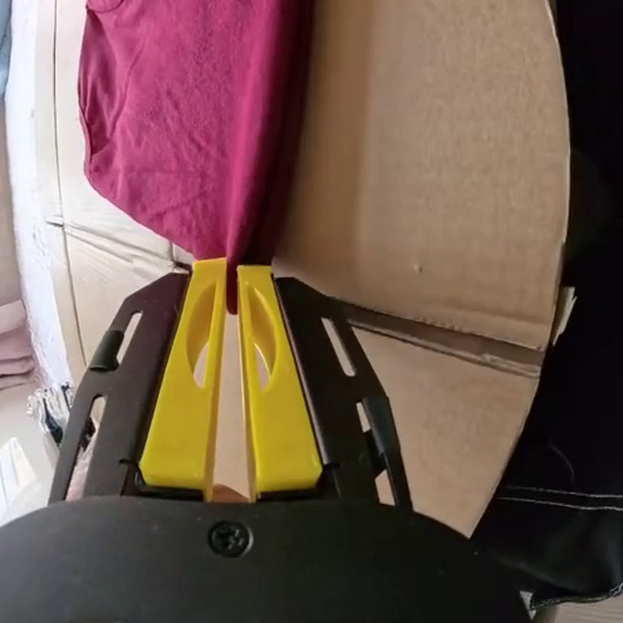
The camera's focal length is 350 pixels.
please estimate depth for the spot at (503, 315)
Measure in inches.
Looks like 7.9 in.
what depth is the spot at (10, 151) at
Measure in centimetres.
I'd say 201.1 cm.
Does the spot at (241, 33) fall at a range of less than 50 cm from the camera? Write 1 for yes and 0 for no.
1
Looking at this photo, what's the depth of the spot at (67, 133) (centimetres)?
Its depth is about 67.2 cm.
